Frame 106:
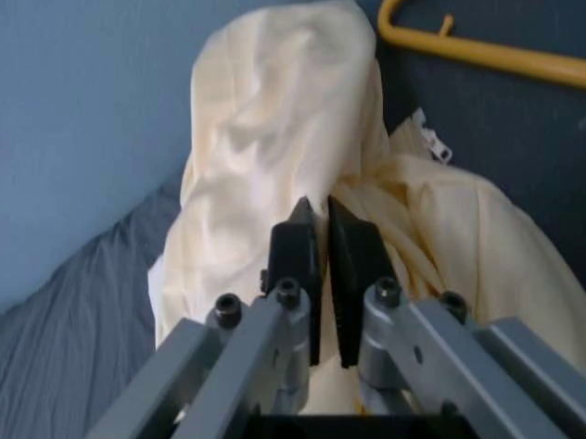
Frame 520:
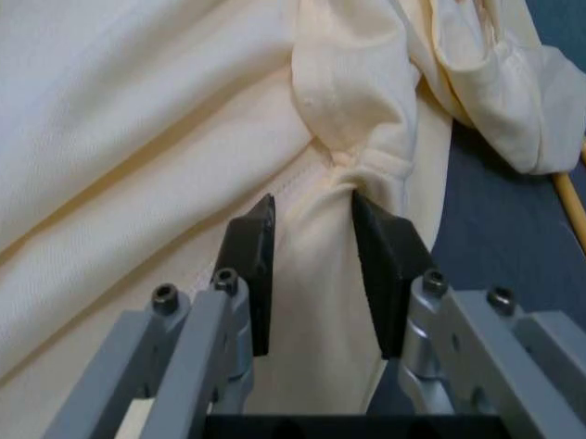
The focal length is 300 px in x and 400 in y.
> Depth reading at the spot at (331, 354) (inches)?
Roughly 5.9 inches from the viewpoint.
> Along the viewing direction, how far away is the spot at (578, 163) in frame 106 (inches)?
That's 6.8 inches.
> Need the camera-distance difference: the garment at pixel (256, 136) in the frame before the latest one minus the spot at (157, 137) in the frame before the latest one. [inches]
I'd say -11.7 inches.
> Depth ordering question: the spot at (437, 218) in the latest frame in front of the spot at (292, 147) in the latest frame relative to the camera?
No
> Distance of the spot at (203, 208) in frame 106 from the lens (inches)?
I'd say 7.8 inches.
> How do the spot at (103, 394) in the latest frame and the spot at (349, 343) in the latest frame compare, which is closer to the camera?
Closer: the spot at (103, 394) in the latest frame
